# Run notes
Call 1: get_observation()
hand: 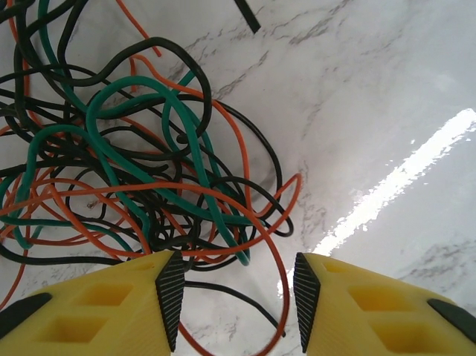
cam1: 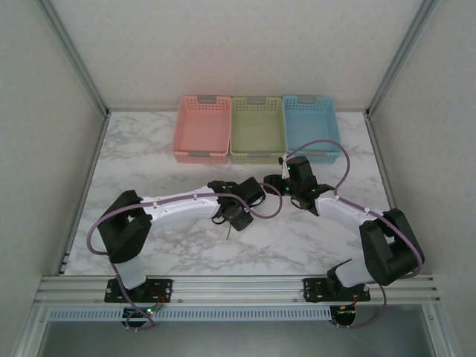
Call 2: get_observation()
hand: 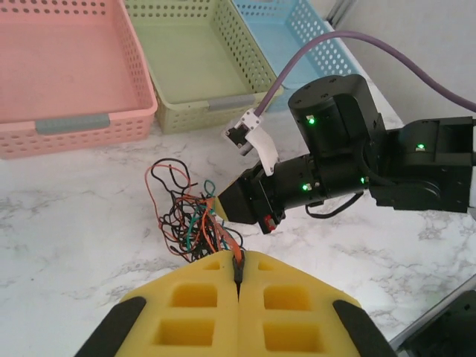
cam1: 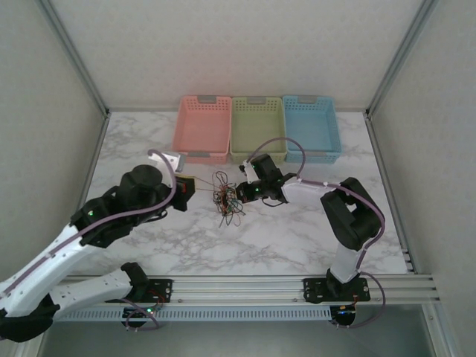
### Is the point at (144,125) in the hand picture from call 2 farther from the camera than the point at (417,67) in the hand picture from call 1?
yes

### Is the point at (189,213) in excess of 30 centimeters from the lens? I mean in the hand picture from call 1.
no

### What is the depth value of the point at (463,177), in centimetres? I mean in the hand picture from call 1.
roughly 12.7 centimeters

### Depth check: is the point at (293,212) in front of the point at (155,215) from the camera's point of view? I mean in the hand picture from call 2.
no

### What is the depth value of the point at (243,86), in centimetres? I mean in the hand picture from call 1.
roughly 13.0 centimeters

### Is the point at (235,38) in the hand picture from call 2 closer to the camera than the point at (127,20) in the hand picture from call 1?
no

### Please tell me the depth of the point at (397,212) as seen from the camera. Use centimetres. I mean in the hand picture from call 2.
roughly 55.2 centimeters

